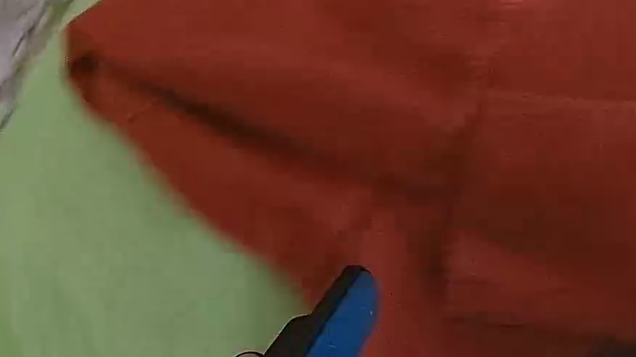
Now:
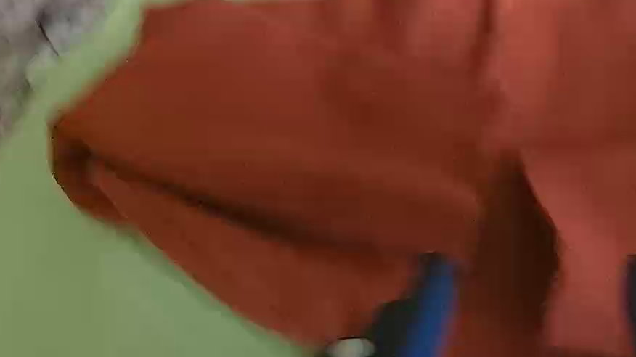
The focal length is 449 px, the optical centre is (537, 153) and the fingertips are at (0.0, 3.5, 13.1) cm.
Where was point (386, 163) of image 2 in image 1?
[367, 74]
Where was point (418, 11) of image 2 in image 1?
out of view
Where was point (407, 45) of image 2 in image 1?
out of view
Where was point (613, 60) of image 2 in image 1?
out of view
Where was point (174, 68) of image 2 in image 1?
out of view
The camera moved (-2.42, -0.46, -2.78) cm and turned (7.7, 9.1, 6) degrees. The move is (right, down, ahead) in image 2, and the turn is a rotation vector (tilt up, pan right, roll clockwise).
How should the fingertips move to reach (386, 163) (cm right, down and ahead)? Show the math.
Same point in image 1: (367, 74)
Lens distortion: small
Without the rotation = (367, 74) rotated by (-7.7, -9.1, -6) degrees = (277, 155)
Disparity in x = 277 - 386 = -109 px
Pixels from centre = 277 - 537 = -260 px
Depth = (focal length * move right - pixels from centre * move ahead) / disparity = (449 * (-2.42) - (-260) * (-2.78)) / (-109) = (-1086.58 - 722.8) / (-109) = -1809.38 / (-109) = 16.6 cm
Right of the camera ≈ -5.8 cm
Down from the camera ≈ 0.4 cm
Offset = (right, down, depth) - fingertips = (-5.8, 0.4, 16.6) - (0.0, 3.5, 13.1) = (-5.8, -3.1, 3.5) cm
Would closing now pinch that exact spot? no
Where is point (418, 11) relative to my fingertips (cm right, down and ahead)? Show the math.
Same point in image 1: out of view, so can't triangulate
Estimated depth ≈ 19.3 cm
Right of the camera ≈ -5.5 cm
Down from the camera ≈ -6.5 cm
Offset = (right, down, depth) - fingertips = (-5.5, -6.5, 19.3) - (0.0, 3.5, 13.1) = (-5.5, -10.0, 6.2) cm
Would closing now pinch that exact spot? no
